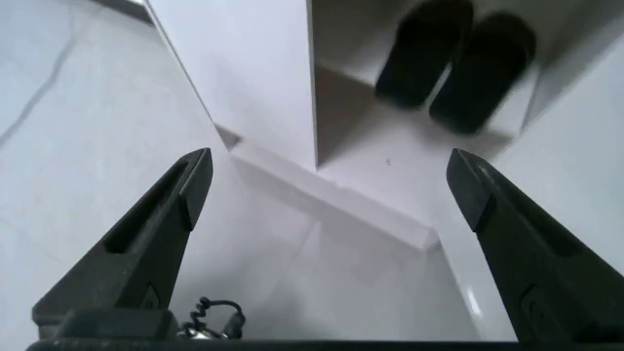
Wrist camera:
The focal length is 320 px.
* **farther object (point column 385, row 255 | point column 37, row 86):** point column 37, row 86
* **point column 319, row 241 camera distance:** 810 millimeters
* **camera range to point column 25, row 197:** 948 millimeters
* **depth reading for point column 417, row 293:** 743 millimeters
* **point column 153, row 95 range from camera:** 1046 millimeters
* **camera range to point column 25, row 193:** 954 millimeters
* **straight-line distance point column 319, row 241 to point column 37, row 86:** 1142 millimeters
* **distance between point column 385, row 255 and point column 25, row 197:** 1061 millimeters
